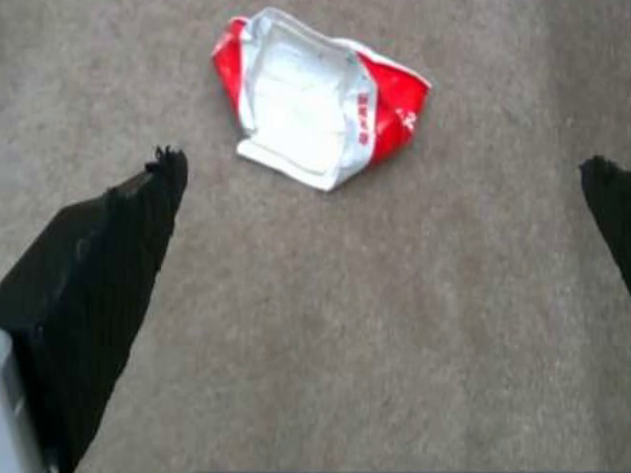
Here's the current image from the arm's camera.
Input: How long is the red-and-white wrapper near (319, 100)? Roughly is fine. Write numbers in words.
Output: one hundred forty millimetres
Input: How far into the scene is the red-and-white wrapper near (319, 100), counting from the camera? Roughly is fine. Write numbers in words.
Output: three hundred nineteen millimetres
